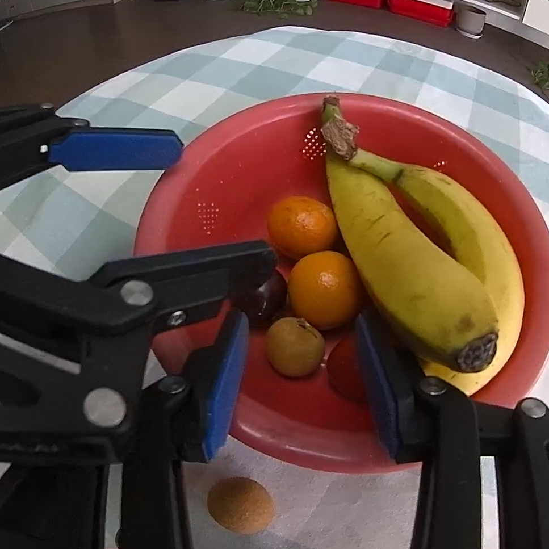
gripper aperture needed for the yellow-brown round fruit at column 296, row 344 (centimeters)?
approx. 2.7 centimeters
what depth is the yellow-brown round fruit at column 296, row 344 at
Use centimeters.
approx. 13.9 centimeters
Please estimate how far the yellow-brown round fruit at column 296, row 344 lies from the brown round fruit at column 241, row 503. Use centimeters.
approx. 7.3 centimeters
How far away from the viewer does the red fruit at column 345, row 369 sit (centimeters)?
approx. 12.9 centimeters
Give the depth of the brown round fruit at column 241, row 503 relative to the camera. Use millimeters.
approx. 107 millimeters
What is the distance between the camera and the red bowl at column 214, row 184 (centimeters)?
approx. 17.9 centimeters
